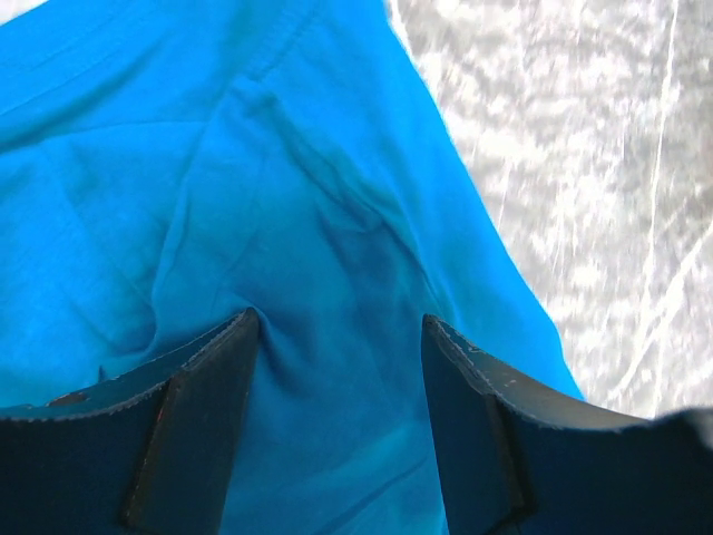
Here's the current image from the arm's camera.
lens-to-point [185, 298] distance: 14.5 centimetres
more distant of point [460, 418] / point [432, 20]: point [432, 20]
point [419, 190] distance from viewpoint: 17.2 centimetres
